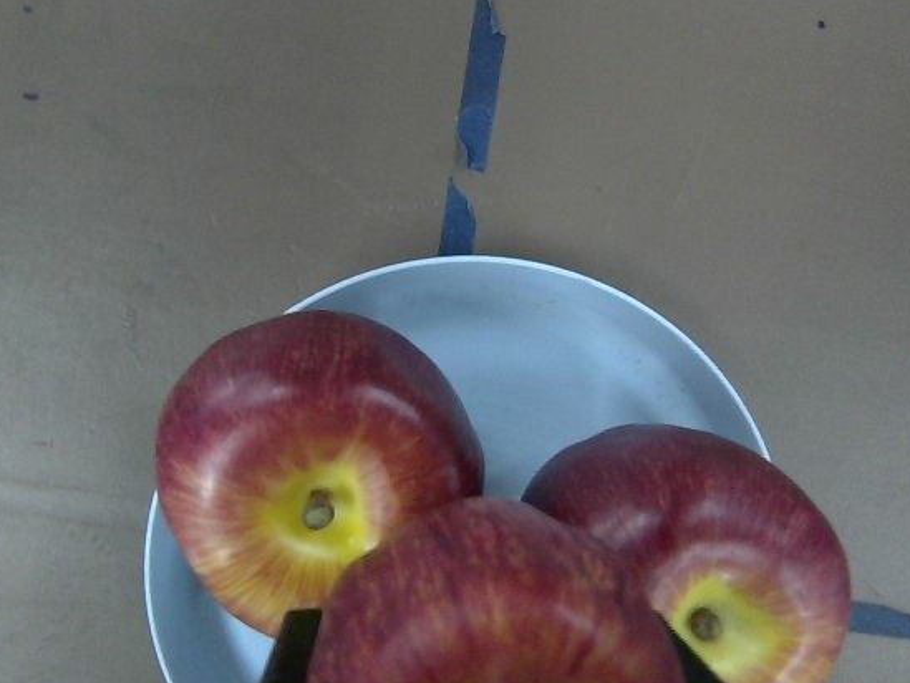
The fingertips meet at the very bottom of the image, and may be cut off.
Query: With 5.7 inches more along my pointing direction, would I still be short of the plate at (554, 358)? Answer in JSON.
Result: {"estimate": false}
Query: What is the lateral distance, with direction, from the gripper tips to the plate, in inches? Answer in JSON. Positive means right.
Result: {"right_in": 1.1}
